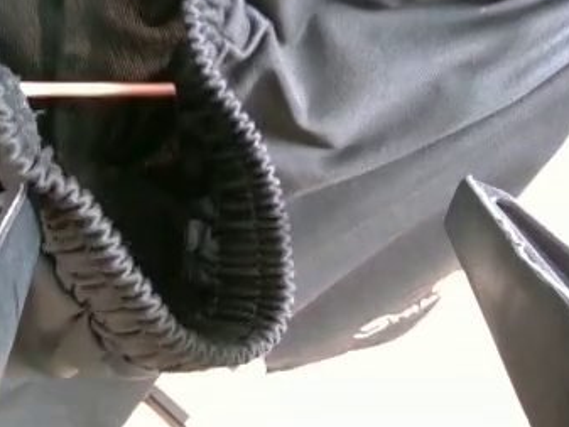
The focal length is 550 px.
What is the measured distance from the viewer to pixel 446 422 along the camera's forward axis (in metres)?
1.325

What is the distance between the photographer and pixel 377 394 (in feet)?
4.382

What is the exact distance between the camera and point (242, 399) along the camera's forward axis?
1252mm

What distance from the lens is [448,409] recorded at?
1350 mm

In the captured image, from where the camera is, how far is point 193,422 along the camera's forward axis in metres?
1.190

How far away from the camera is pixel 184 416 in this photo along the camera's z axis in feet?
3.905
